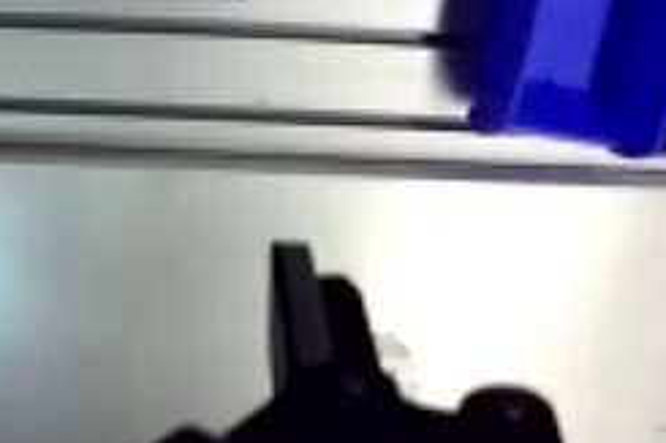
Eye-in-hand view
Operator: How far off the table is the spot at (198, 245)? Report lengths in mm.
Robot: Approximately 0 mm.
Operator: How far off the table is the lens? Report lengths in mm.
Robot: Approximately 558 mm.
